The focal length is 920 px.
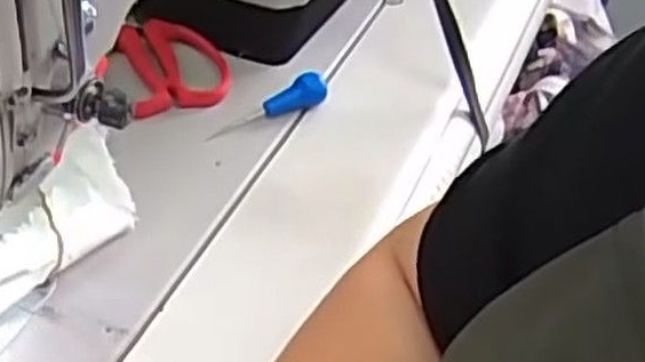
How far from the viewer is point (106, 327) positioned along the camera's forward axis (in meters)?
0.481

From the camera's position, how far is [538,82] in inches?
41.53

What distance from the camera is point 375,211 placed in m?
0.548

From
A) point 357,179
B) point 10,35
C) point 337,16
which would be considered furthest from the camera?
point 337,16

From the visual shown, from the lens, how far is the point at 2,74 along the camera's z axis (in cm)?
38.3

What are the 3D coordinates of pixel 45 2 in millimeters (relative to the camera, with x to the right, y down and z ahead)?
(-116, -75, 381)

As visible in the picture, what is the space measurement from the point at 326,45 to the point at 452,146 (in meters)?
0.138

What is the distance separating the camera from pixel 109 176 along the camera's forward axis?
0.543 meters

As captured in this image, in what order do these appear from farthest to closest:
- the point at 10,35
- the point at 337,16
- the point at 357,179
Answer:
the point at 337,16 → the point at 357,179 → the point at 10,35

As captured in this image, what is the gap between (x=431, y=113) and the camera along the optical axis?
665 millimetres

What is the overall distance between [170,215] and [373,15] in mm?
278

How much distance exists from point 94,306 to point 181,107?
7.03 inches

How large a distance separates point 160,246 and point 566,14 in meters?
0.805

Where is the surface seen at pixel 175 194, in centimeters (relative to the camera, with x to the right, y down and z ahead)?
(-9.0, 0.8, 55.8)

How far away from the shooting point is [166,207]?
54.8 centimetres

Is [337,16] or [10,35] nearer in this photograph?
[10,35]

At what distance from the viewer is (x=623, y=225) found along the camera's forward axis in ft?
0.876

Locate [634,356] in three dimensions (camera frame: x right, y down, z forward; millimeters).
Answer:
(79, 45, 239)

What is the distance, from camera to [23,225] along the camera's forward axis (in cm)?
51.8

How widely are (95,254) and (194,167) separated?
100 millimetres

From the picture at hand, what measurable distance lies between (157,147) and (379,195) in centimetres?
14.3

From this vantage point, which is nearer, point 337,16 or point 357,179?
point 357,179

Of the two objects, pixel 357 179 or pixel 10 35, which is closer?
pixel 10 35
